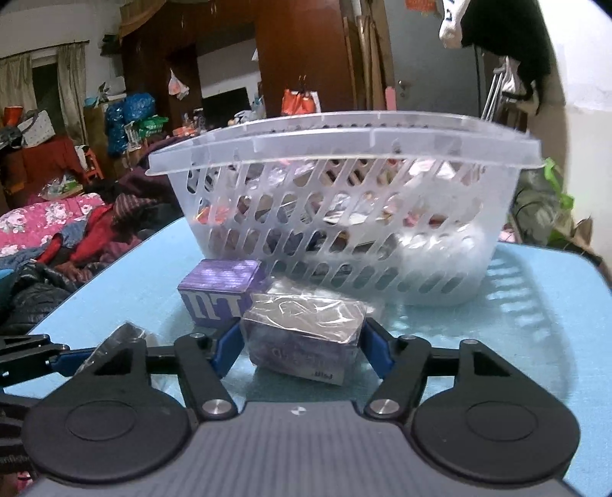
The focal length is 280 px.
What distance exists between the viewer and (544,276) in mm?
204

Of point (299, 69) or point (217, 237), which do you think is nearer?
point (217, 237)

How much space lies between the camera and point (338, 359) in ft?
0.393

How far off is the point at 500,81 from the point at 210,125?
2.700 m

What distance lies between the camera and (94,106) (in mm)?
2343

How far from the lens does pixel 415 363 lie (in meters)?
0.075

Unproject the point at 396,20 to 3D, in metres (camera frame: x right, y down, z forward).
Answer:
(0.788, -1.981, 1.695)

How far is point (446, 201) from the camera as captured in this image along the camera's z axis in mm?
153

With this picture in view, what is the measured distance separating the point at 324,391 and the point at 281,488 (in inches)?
4.86

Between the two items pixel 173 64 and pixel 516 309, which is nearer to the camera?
pixel 516 309

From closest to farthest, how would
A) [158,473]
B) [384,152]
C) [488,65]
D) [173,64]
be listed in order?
[158,473], [384,152], [488,65], [173,64]

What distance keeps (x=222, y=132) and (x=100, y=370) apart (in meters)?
0.290

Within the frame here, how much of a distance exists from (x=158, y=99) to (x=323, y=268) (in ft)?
10.921

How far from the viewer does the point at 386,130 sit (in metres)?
0.129

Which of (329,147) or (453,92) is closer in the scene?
(329,147)

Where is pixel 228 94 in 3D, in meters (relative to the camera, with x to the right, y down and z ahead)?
(-0.783, -1.676, 2.559)

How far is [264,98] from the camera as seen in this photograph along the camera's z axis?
7.209 ft

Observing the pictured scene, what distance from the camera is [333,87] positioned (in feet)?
6.443

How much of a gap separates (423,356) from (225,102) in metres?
3.134

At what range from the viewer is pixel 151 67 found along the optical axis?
7.666 feet

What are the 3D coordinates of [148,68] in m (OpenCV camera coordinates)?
(-1.748, -2.117, 2.347)

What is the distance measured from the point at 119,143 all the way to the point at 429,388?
3.415 meters

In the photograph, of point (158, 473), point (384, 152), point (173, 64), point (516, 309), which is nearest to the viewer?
point (158, 473)
